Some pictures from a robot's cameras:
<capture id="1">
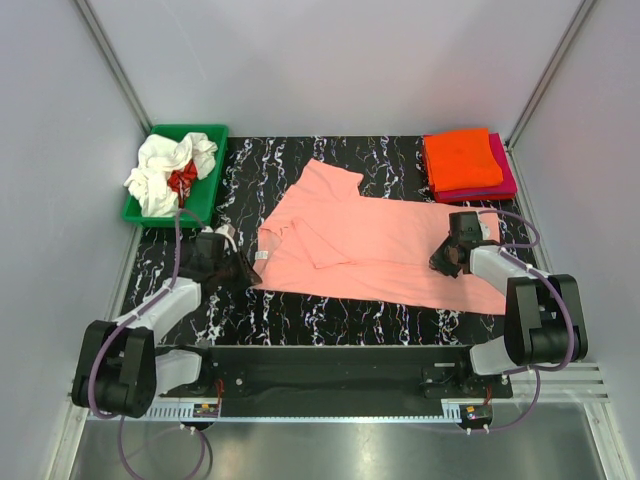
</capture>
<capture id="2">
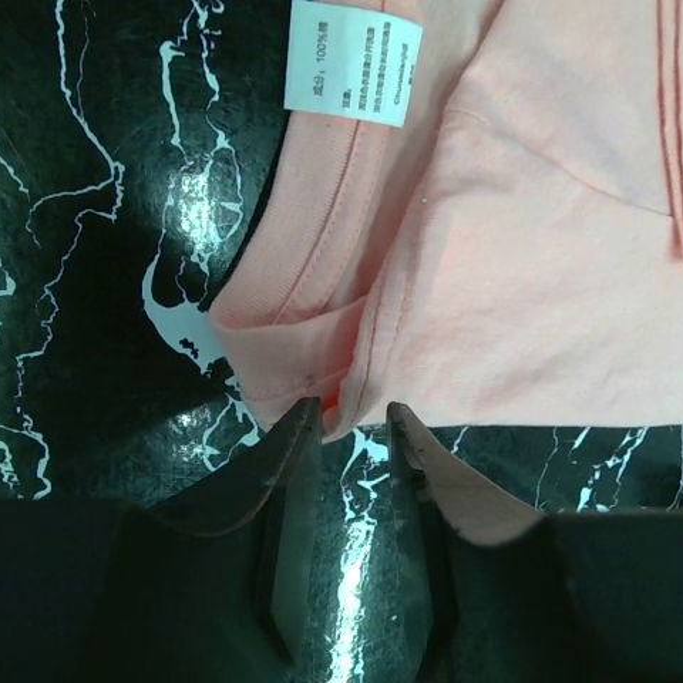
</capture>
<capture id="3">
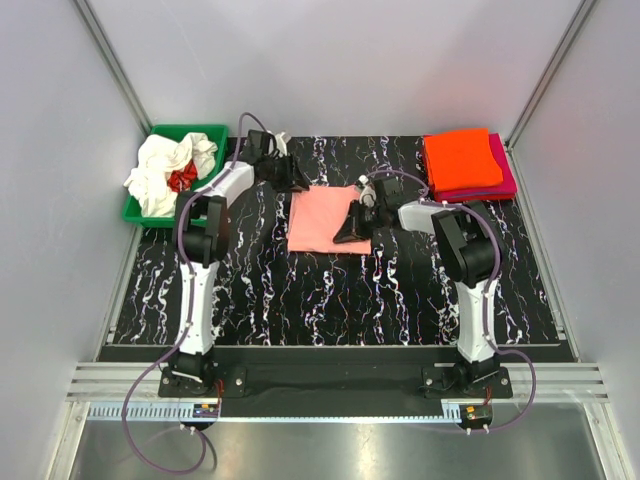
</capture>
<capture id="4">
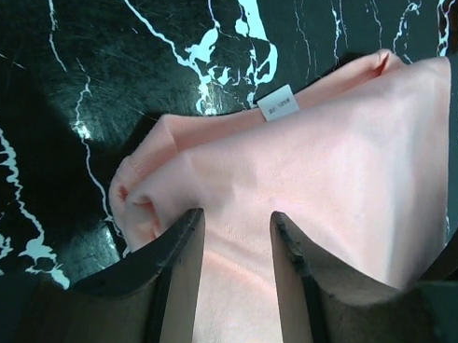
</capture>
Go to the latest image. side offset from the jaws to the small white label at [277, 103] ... 21mm right.
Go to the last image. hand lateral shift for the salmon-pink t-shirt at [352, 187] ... 64mm right.
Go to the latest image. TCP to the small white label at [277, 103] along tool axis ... 71mm.
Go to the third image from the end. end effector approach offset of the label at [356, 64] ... 61mm.
